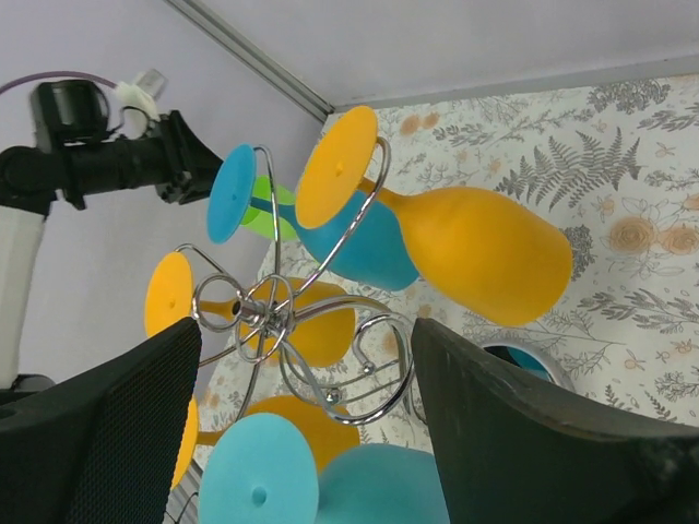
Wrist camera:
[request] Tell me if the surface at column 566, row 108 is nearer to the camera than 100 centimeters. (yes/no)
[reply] yes
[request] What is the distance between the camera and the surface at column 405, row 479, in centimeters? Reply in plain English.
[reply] The depth of the surface at column 405, row 479 is 27.9 centimeters.
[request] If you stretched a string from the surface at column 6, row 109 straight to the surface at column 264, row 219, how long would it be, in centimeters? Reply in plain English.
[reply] The vector from the surface at column 6, row 109 to the surface at column 264, row 219 has a length of 41.3 centimeters.
